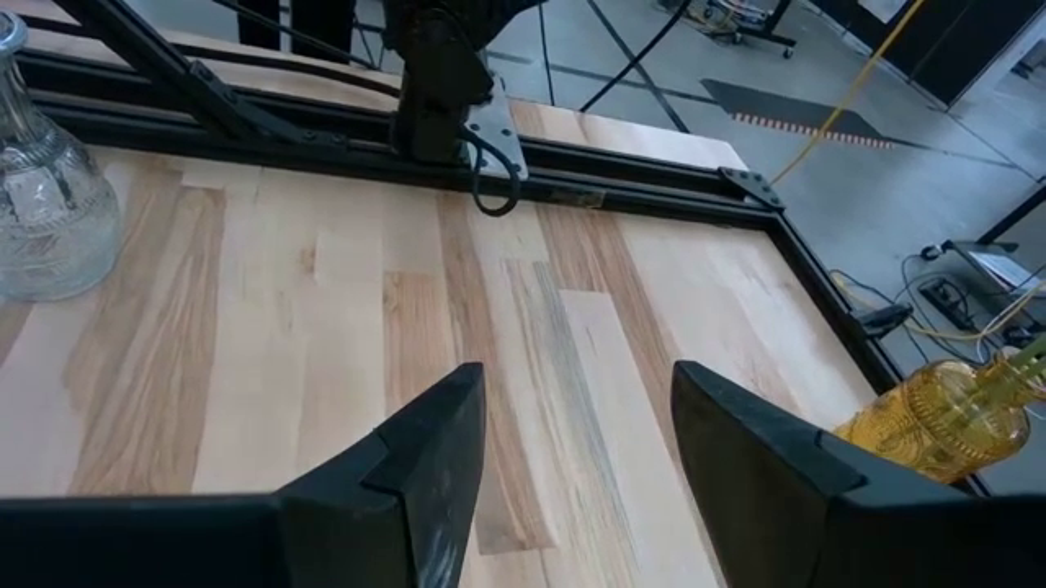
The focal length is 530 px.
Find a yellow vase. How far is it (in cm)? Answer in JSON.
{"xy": [945, 425], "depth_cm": 31.6}
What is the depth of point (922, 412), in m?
0.324
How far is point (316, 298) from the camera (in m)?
0.331
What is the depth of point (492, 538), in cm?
26.8
